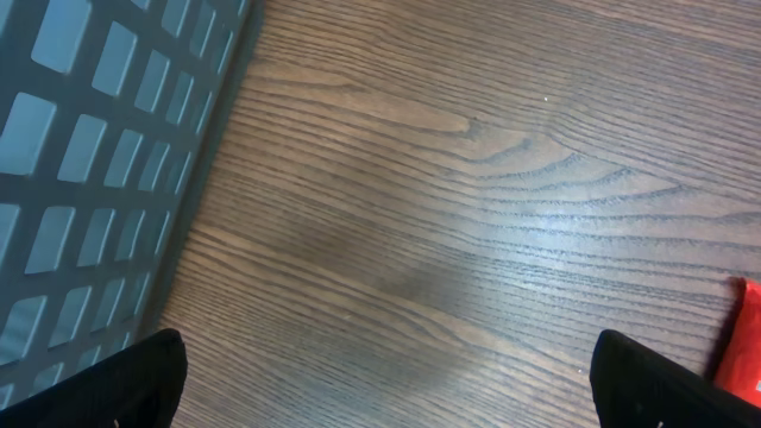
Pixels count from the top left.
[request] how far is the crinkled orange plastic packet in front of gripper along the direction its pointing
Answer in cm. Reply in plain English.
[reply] Estimated 8.0 cm.
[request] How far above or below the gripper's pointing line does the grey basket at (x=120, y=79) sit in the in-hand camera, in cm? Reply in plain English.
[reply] Approximately 5.4 cm up.
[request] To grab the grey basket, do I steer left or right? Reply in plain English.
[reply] Going by the photo, left.
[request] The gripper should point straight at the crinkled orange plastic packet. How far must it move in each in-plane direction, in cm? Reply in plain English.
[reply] Translate 19.7 cm to the right and 10.0 cm down.
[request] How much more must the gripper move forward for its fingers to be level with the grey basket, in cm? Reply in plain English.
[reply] Something like 8.9 cm.
